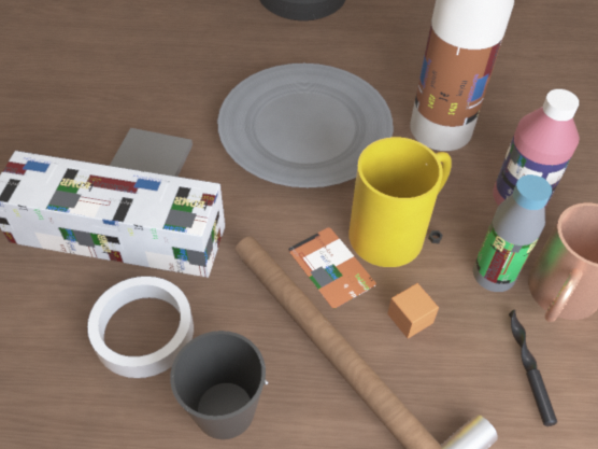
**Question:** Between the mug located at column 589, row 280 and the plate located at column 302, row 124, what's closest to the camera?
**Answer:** mug

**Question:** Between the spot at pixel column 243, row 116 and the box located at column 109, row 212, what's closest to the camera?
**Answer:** box located at column 109, row 212

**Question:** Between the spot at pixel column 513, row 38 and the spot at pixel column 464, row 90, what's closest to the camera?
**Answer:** spot at pixel column 464, row 90

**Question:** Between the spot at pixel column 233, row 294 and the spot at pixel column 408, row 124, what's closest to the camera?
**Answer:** spot at pixel column 233, row 294

